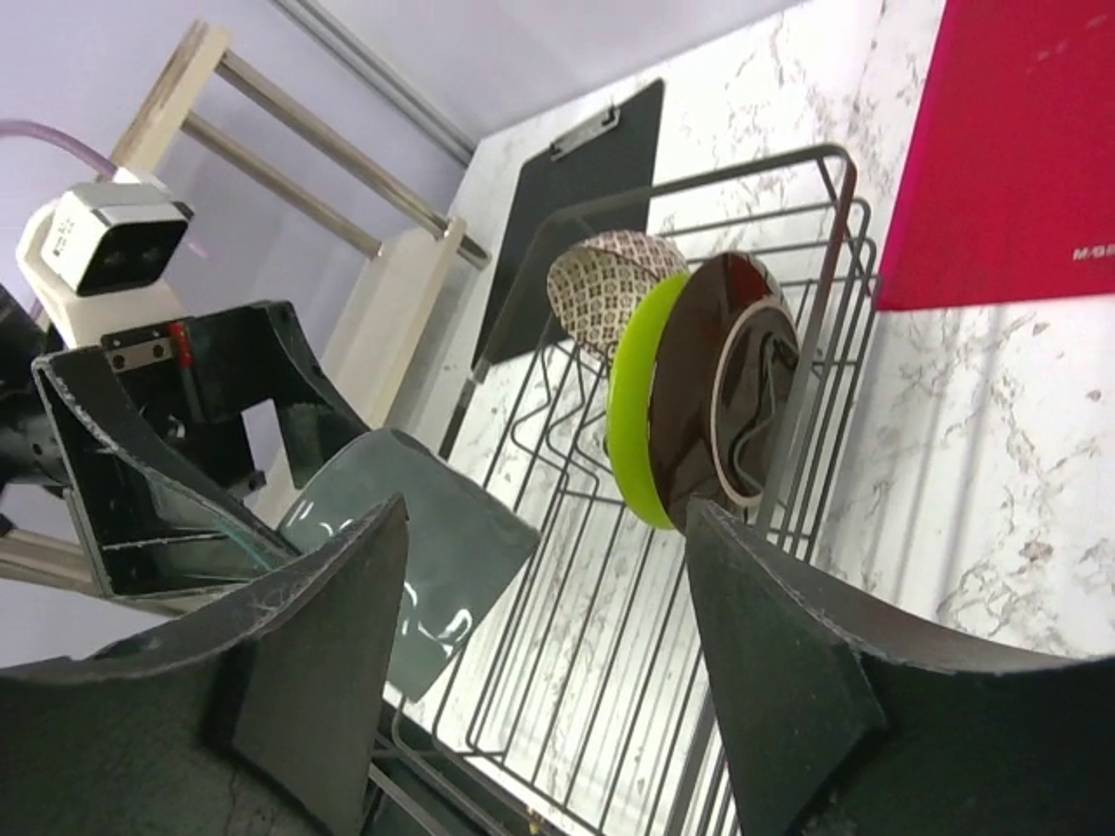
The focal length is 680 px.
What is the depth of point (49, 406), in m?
0.245
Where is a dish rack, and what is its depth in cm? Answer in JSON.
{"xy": [575, 701], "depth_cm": 45.9}
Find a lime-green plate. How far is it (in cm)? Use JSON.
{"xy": [633, 366], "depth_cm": 34.6}
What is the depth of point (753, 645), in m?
0.100
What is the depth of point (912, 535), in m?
0.357
